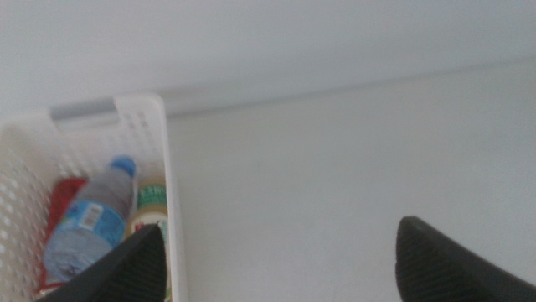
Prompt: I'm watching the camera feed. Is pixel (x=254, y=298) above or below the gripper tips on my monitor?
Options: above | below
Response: below

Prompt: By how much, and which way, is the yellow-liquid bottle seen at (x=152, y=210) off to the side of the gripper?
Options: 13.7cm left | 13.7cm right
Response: 13.7cm left

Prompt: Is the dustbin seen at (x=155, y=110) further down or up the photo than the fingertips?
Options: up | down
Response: up

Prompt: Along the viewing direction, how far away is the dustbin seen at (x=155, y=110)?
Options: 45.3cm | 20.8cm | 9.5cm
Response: 45.3cm

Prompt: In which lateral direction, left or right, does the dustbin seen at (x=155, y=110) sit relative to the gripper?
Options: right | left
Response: left

